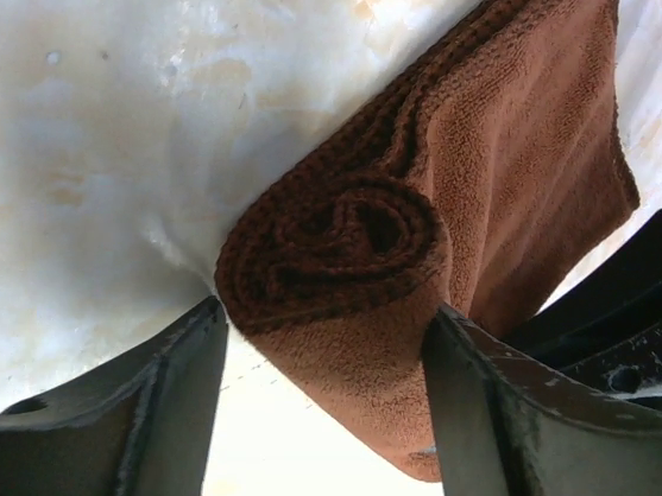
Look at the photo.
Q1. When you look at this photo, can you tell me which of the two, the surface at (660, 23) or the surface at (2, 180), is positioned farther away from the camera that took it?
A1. surface at (660, 23)

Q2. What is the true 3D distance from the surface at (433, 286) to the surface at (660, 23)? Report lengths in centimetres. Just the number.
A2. 18.4

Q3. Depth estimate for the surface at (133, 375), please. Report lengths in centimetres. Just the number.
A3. 8.7

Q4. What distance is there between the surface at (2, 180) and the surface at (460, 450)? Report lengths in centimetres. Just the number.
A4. 10.8

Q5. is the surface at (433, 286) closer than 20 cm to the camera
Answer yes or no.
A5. Yes.

